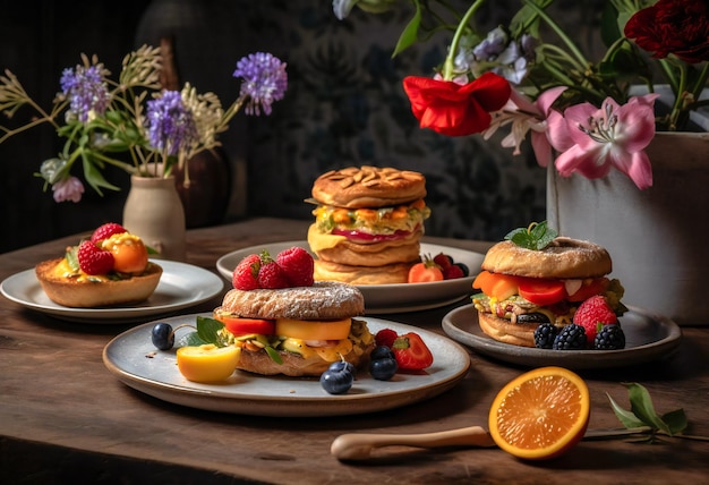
depth from camera for the english muffin sandwich at (539, 283)
A rough figure will do. Tell me briefly.
Answer:
About 1152mm.
How wide is the orange slice at (540, 414) from the gripper's point of view? A rough figure will do. Tell me briefly.
Answer:
66mm, roughly.
The bagel sandwich at (297, 328), length end to end? A rough figure will do. Tell me briefly.
Answer:
Looks like 106mm.
Find the bigger object: the white ceramic plate at (280, 386) or the bread crust at (297, 301). Tell me briefly.
Answer:
The white ceramic plate, at its longest.
how long the fruit tart is? A rough figure will do. Tell me briefly.
Answer:
Estimated 97mm.
Exceeds 42mm in width: the english muffin sandwich at (539, 283)? Return a boolean.
Answer:
true
How far would I have to move to get from the english muffin sandwich at (539, 283) to the white ceramic plate at (280, 386) in a straight line? A rough figure will do. Tell me briefly.
Answer:
approx 222mm
The fruit tart is how far from the camera? A rough figure will do. Tell me briefly.
Answer:
Maybe 1267mm.
